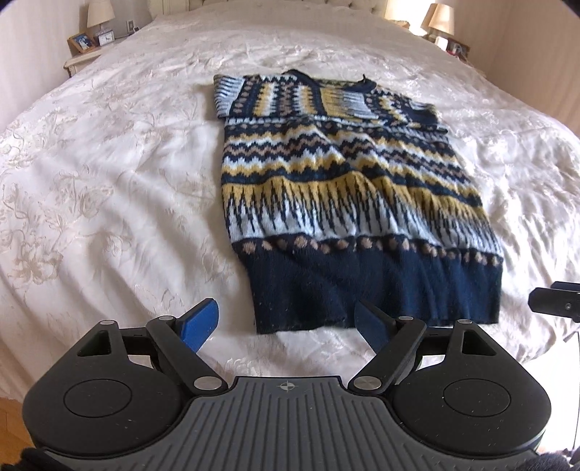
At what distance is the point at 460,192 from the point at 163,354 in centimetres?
38.6

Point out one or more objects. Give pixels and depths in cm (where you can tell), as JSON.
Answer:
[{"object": "white bedspread", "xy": [119, 181], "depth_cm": 27.4}, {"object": "bedside table", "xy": [80, 59]}, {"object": "knitted sweater", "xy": [338, 188], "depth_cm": 29.1}]

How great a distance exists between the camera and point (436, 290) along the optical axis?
9.49 inches

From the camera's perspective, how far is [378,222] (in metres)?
0.259

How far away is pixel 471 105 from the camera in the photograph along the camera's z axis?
21.12 inches

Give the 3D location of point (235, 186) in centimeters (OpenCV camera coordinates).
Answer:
(-5.6, -6.1, 28.1)

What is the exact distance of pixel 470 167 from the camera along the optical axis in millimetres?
361

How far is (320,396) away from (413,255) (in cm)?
22.7

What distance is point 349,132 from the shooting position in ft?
1.148

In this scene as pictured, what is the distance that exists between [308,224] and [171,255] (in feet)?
0.440

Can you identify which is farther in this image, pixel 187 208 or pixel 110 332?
pixel 187 208

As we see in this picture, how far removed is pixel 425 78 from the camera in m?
0.620

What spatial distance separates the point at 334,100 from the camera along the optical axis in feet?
1.349

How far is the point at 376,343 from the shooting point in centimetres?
10.5

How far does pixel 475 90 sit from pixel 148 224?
3.222ft

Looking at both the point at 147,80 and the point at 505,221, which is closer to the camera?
the point at 505,221

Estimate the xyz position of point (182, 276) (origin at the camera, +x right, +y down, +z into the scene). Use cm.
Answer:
(-9.3, 2.9, 22.5)

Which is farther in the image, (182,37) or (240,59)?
(182,37)
